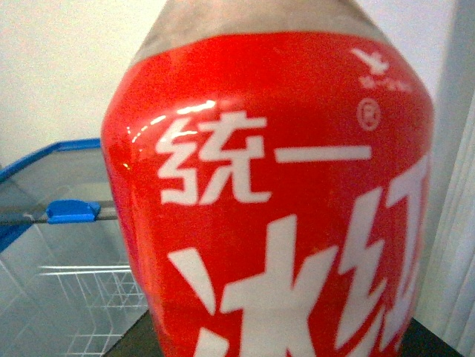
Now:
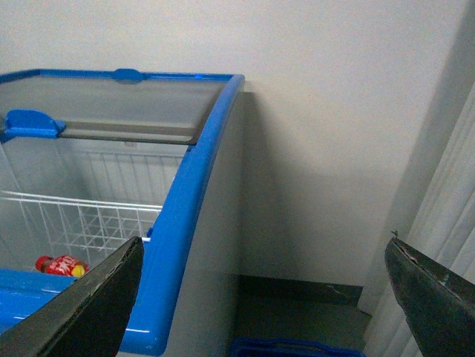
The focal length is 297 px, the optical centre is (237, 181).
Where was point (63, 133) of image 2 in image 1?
[99, 215]
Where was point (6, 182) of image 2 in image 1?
[45, 258]
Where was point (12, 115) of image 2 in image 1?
[54, 206]
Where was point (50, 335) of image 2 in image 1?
on the gripper
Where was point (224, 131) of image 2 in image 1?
hidden
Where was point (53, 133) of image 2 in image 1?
[91, 217]
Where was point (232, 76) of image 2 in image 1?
hidden
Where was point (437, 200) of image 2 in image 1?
[455, 219]
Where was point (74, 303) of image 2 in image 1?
on the gripper
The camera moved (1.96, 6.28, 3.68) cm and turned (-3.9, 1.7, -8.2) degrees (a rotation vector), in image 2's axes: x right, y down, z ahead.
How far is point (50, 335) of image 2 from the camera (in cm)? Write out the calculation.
Match in image 1: it moves with the camera, so can't triangulate
Estimated depth ≈ 6.0 cm
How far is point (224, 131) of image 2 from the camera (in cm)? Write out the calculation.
Match in image 1: hidden, so can't triangulate
Estimated depth ≈ 44.9 cm
